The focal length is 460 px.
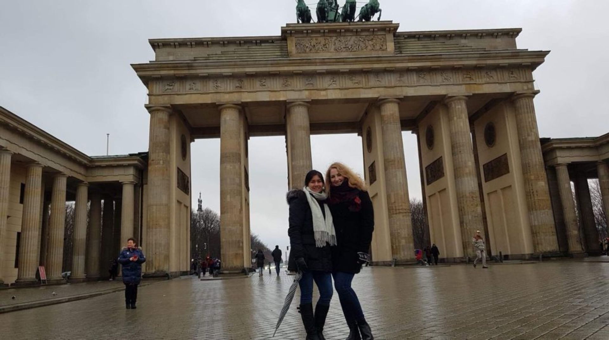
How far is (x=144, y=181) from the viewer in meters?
35.6

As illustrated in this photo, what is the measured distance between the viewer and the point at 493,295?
9.18 meters

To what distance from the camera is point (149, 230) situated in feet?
97.9

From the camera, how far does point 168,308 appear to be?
10.3 meters

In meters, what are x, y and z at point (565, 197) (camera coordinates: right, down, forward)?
(19.22, 2.03, 33.59)

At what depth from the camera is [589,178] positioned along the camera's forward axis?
4266 centimetres

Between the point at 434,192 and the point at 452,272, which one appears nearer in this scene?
the point at 452,272

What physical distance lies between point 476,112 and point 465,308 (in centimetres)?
3372

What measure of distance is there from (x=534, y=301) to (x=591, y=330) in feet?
9.96

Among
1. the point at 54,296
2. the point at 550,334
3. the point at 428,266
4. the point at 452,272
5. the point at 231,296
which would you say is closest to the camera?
the point at 550,334

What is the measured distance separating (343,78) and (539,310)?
2738 cm

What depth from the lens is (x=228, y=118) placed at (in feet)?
105

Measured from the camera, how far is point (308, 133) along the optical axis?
1260 inches

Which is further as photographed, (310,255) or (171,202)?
(171,202)

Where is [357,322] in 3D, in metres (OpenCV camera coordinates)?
(0.58, 1.67, 5.00)

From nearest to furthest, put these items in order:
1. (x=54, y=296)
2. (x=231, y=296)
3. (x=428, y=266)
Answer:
(x=231, y=296) → (x=54, y=296) → (x=428, y=266)

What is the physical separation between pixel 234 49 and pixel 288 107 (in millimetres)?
6263

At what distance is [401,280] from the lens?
15.6 metres

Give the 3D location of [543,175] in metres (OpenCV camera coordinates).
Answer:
(16.46, 0.35, 31.44)

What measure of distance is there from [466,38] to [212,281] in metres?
25.9

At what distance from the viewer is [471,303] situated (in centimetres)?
809

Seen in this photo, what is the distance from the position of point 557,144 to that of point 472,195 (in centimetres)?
916

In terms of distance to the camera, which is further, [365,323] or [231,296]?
[231,296]
